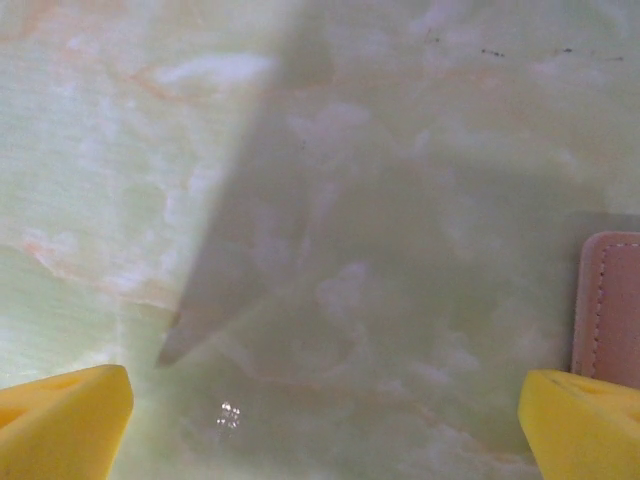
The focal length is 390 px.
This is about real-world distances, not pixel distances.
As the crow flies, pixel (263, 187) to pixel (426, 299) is 48 millimeters.
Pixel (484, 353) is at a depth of 94 millimeters.
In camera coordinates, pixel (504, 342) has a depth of 94 millimeters.
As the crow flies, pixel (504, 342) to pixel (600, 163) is 48 millimeters.
